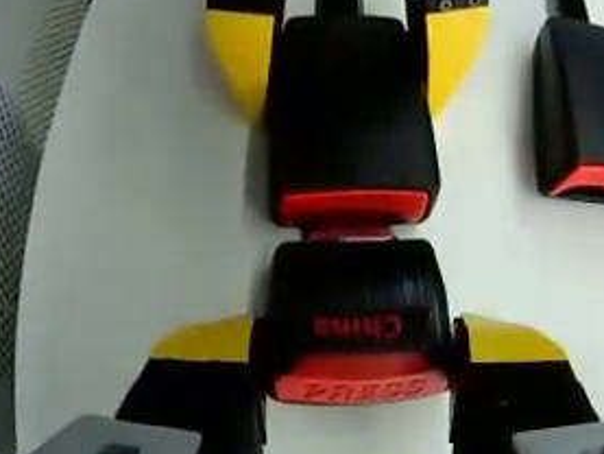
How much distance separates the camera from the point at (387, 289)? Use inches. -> 4.8 inches
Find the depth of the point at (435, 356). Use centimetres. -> 11.4 centimetres
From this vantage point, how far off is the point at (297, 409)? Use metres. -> 0.134 metres
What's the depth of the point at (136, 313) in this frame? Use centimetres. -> 14.3 centimetres
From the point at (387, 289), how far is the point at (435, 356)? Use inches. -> 0.9 inches
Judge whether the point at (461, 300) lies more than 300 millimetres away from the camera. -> no
